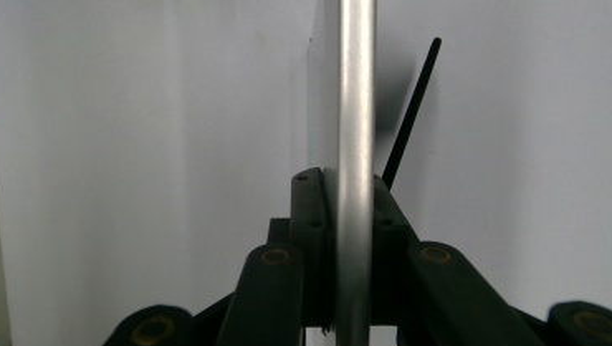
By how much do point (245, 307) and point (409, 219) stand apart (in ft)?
0.609

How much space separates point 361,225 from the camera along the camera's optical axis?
7.1 centimetres

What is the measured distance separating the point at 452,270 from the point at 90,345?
262 millimetres

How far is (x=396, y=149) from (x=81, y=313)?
9.07 inches

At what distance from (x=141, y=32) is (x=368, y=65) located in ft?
0.620

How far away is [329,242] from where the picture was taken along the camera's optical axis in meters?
0.077

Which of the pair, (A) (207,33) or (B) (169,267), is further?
(B) (169,267)

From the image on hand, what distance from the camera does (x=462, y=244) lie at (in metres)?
0.231

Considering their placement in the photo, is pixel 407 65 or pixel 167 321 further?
pixel 407 65

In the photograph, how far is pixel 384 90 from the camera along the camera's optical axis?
0.705 ft

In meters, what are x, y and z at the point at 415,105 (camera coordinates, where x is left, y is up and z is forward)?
(-0.066, 0.041, 0.216)

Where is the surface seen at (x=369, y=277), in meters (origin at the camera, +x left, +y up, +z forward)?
(-0.013, -0.021, 0.071)

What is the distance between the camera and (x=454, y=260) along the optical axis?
71 mm

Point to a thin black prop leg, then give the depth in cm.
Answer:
(412, 110), 21.6 cm

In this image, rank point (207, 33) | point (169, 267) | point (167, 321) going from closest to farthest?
point (167, 321) < point (207, 33) < point (169, 267)

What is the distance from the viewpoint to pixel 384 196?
0.092 metres

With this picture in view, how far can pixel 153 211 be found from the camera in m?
0.226

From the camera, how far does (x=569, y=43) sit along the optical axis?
0.213 metres
